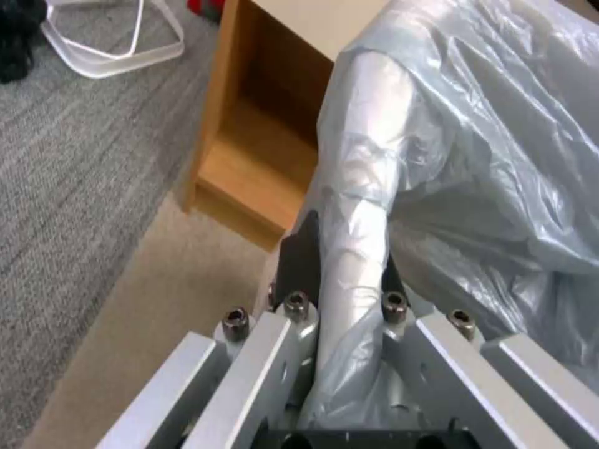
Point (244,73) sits 55.2 centimetres from the camera.
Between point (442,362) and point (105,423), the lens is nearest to point (442,362).
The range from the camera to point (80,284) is 37.3 centimetres.
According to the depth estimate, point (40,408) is 30.7 centimetres from the camera.
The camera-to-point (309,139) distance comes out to 61.8 centimetres.
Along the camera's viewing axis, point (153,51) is 60.9 centimetres out.
